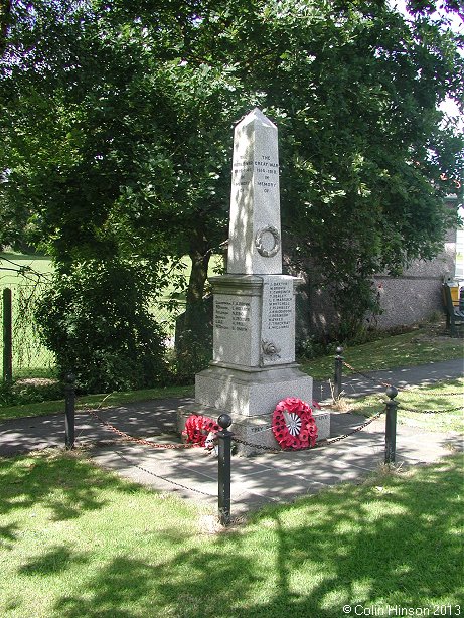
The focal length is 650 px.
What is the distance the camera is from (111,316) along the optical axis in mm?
13031

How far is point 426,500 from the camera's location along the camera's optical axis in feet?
20.1

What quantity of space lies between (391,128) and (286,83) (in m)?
2.22

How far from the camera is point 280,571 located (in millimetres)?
4805

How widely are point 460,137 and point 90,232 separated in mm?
7620

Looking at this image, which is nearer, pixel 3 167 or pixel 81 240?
pixel 3 167

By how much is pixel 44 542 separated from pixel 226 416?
6.10 ft

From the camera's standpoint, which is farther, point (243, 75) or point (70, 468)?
point (243, 75)

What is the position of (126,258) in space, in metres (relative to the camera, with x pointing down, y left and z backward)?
(-1.01, 2.09, -12.89)

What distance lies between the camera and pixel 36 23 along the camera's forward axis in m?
10.8

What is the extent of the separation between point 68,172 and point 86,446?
5.29 m

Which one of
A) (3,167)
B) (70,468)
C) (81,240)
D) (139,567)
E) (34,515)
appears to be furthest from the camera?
(81,240)

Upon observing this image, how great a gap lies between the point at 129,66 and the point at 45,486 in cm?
721

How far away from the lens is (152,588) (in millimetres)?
4598

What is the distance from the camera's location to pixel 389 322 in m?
20.9

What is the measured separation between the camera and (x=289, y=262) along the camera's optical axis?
54.1 ft

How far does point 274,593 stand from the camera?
4.50 meters

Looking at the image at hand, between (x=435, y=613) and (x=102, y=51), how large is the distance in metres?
9.85

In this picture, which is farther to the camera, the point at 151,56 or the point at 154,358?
the point at 154,358

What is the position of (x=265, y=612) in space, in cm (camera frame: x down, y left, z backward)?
(199, -22, -427)

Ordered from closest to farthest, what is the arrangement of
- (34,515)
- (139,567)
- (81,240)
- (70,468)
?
(139,567), (34,515), (70,468), (81,240)

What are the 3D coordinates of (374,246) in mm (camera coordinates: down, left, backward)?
(-1176, -2671, -12180)

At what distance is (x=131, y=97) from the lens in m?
10.6
